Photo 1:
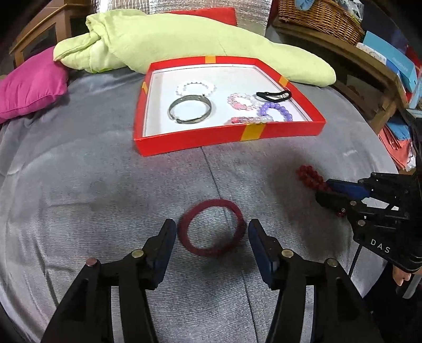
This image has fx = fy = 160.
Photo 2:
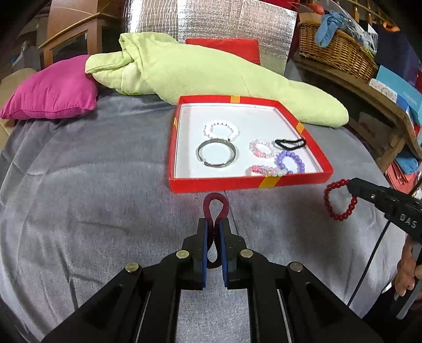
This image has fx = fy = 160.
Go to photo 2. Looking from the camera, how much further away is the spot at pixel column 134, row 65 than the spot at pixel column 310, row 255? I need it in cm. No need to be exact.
14 cm
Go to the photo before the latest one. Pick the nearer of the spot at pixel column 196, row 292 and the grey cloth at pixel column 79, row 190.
The spot at pixel column 196, row 292
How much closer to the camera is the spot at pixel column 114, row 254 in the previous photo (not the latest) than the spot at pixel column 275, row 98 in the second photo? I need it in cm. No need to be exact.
27 cm
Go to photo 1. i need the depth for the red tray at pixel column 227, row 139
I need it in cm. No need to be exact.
18 cm
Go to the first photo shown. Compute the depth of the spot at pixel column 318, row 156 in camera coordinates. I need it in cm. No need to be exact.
19 cm
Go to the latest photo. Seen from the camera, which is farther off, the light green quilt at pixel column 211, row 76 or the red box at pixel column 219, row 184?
The light green quilt
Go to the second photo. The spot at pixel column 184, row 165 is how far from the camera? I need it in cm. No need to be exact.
24 cm
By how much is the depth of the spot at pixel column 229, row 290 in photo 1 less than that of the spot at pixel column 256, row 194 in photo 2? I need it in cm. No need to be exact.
11 cm
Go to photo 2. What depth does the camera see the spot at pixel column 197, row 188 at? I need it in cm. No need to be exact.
21 cm
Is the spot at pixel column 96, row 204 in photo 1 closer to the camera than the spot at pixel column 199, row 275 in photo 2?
Nope
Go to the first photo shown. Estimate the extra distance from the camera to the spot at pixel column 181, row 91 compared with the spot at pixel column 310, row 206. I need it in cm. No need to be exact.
10 cm
